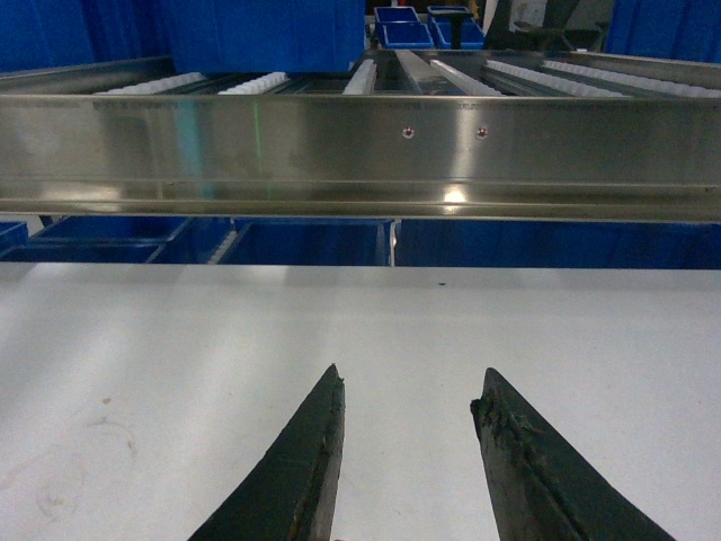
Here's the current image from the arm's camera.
Operator: Assess if point (380, 505) is at a larger distance from the camera than point (412, 365). Answer in JSON.
Robot: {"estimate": false}
Operator: what's the real distance point (490, 409) to point (521, 183)
[metres] Answer in JSON.
Robot: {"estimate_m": 0.326}
Operator: What distance separates point (521, 207) from the camera in metres? Answer in JSON.
Robot: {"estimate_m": 0.392}
